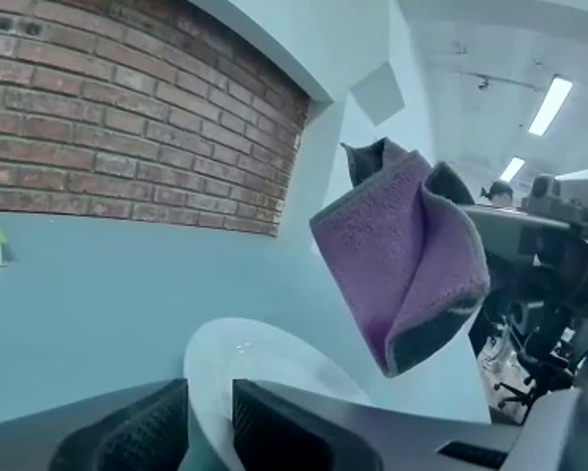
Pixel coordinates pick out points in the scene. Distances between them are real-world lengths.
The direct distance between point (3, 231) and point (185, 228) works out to 501 mm.
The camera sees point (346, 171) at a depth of 1188 mm.
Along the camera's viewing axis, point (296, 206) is 1144 mm out.
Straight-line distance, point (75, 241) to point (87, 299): 208 mm.
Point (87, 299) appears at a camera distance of 169 mm.
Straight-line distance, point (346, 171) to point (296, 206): 301 mm.
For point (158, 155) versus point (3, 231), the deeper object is point (158, 155).
